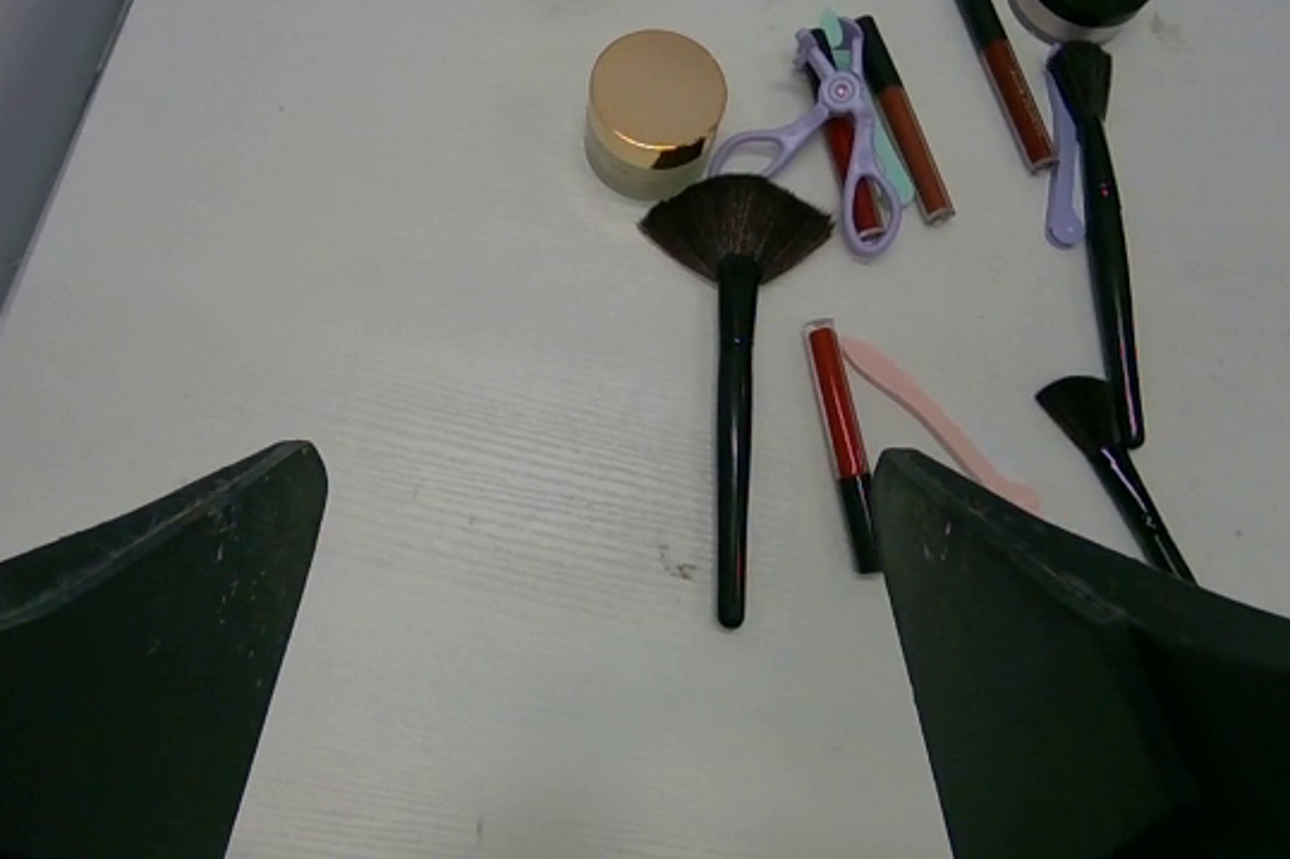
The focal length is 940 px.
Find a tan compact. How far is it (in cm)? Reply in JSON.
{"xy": [654, 84], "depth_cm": 36.9}
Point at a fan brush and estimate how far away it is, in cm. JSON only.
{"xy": [733, 228], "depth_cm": 39.4}
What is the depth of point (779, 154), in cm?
40.8
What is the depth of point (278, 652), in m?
0.133
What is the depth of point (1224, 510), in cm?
38.4
